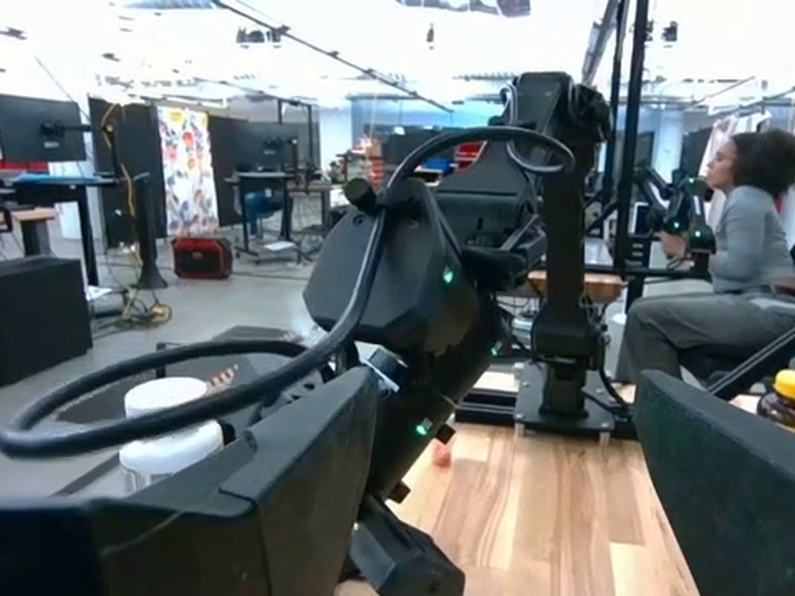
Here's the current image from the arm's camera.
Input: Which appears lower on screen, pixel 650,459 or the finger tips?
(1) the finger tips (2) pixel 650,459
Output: (2)
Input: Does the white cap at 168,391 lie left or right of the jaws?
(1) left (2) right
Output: (1)
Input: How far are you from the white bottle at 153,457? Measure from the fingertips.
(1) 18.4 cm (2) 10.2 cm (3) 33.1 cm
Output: (3)
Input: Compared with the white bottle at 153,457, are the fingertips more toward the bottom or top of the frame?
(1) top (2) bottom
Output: (1)
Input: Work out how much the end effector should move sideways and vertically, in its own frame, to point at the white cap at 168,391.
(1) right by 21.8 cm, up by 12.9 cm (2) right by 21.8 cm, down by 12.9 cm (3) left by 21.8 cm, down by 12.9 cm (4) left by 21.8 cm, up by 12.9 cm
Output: (3)
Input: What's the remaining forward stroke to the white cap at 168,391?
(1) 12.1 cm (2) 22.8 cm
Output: (2)
